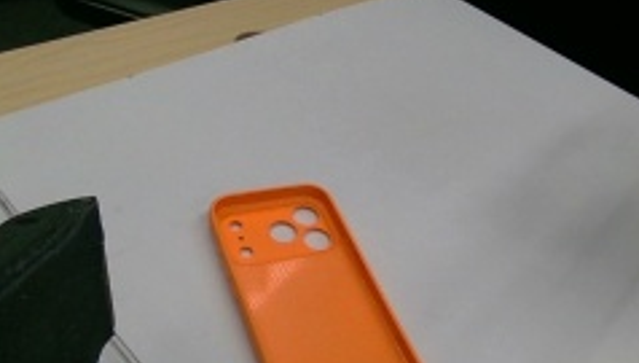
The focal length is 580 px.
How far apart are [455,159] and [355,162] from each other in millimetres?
79

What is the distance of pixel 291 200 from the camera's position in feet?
1.185

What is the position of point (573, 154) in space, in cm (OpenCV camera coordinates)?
(20.9, -2.2, 47.1)

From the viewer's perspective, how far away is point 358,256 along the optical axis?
0.333 m

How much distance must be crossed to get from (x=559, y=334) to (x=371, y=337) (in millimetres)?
115

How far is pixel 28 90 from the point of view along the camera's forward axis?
437mm

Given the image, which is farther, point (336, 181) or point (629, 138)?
point (629, 138)

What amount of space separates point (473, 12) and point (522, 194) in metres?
0.304

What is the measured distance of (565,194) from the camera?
0.427m

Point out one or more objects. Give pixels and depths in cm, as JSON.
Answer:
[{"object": "case", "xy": [320, 310], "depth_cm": 30.9}]

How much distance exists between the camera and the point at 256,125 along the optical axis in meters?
0.420

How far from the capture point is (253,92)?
1.472ft

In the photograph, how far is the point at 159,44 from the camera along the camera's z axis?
515 millimetres

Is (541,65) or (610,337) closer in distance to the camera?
(610,337)

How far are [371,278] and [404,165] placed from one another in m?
0.119

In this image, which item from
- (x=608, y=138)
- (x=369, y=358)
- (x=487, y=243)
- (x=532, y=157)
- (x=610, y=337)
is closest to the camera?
(x=369, y=358)

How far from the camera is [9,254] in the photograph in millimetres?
74

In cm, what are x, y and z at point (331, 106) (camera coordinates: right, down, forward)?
(1.0, -5.7, 45.4)
